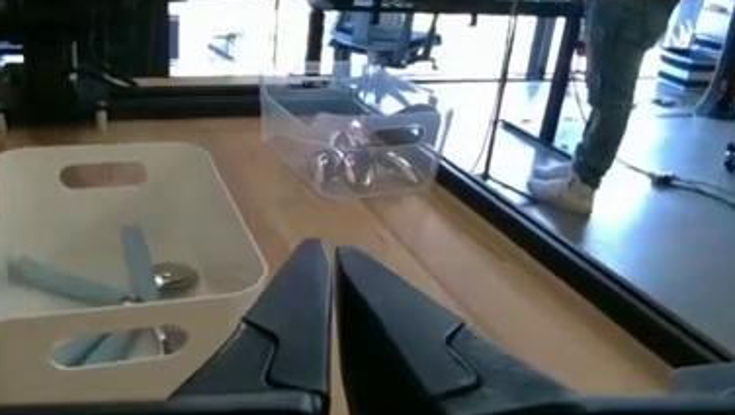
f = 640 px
Of point column 311, row 22 and point column 419, row 235, the more remote from the camera is point column 311, row 22.
The distance separating point column 112, row 151 and point column 552, row 157 is roughly 3.2 meters.
Ranking point column 520, row 200 and point column 632, row 165 by depth, the farther comes out as point column 632, row 165.
Point column 548, row 204 lies at roughly 2.9 meters from the camera.
Measured in 3D, the distance from point column 520, row 200 to point column 419, row 235 is 2.4 meters.
Between point column 552, row 157 and point column 112, row 151, the object deeper in the scene is point column 552, row 157.
